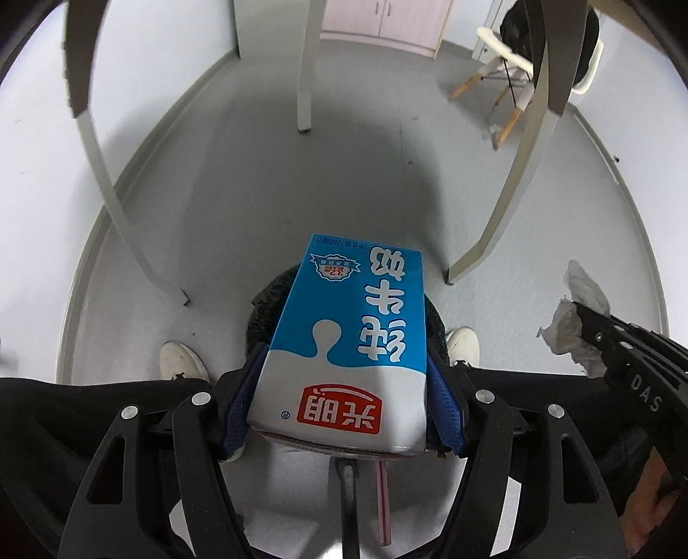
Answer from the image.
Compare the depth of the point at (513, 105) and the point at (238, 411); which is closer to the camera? The point at (238, 411) is in front.
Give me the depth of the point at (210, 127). It's roughly 30.6 inches from the lens.
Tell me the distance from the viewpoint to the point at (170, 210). About 25.4 inches from the camera.
